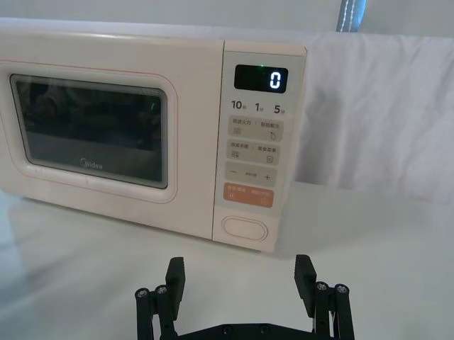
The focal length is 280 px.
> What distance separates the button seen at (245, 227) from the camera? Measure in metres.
I'd say 0.341 metres.
